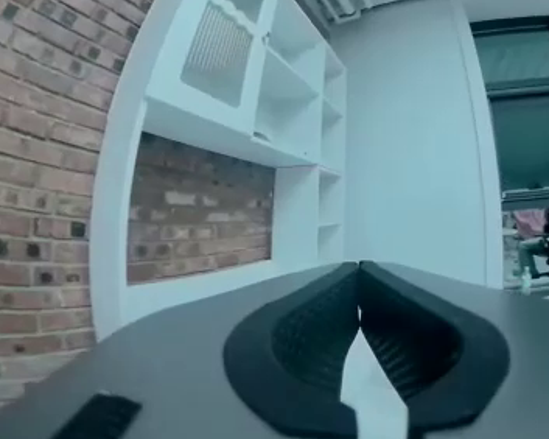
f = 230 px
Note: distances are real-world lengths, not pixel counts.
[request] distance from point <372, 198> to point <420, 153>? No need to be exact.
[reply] About 40 centimeters apart.
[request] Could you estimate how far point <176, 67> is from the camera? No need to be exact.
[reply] I'd estimate 43 centimeters.
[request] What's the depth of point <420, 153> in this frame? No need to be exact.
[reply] Point <420, 153> sits about 111 centimeters away.
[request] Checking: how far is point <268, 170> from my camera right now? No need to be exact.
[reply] Close to 114 centimeters.
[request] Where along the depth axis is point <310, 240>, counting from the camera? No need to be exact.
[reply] Roughly 97 centimeters from the viewpoint.
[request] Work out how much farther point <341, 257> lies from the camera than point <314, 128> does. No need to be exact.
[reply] Around 23 centimeters, I think.
